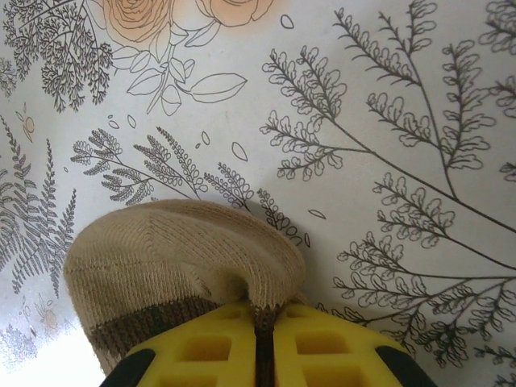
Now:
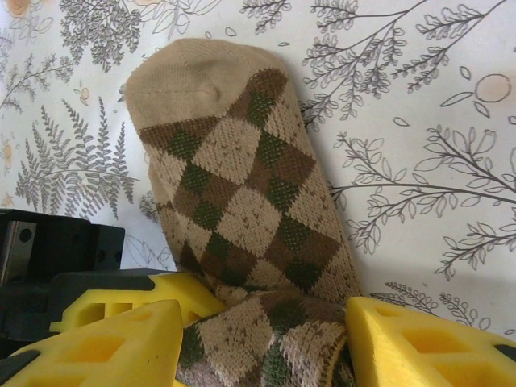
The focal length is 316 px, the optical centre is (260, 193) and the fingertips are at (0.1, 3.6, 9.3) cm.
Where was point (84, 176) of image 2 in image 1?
[22, 225]
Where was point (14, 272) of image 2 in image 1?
out of view
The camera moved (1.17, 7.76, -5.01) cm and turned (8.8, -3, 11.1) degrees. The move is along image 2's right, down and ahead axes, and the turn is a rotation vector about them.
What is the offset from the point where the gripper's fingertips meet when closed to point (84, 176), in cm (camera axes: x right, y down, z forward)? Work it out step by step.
In image 1: (22, 225)
Lens distortion: small
Corrected for the turn = (22, 225) rotated by (-8.8, 3, -11.1) degrees = (54, 317)
Parallax in y = 317 − 176 = 141 px
Pixels from centre = 317 − 193 = 124 px
Depth = (focal length × move down − pixels from centre × move ahead) ÷ parallax = (316 × 7.76 − 124 × (-5.01)) ÷ 141 = (2452.16 − (-621.24)) ÷ 141 = 3073.4 ÷ 141 = 21.8 cm
Right of the camera ≈ -12.3 cm
Down from the camera ≈ -1.2 cm
Offset = (right, down, depth) − fingertips = (-12.3, -1.2, 21.8) − (0.1, 3.6, 9.3) = (-12.4, -4.8, 12.5) cm
Between the fingers? no
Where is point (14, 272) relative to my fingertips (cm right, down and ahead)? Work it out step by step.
In image 1: out of view, so can't triangulate
Depth ≈ 13.3 cm
Right of the camera ≈ -10.5 cm
Down from the camera ≈ 3.4 cm
Offset = (right, down, depth) − fingertips = (-10.5, 3.4, 13.3) − (0.1, 3.6, 9.3) = (-10.6, -0.2, 4.0) cm
Between the fingers? no
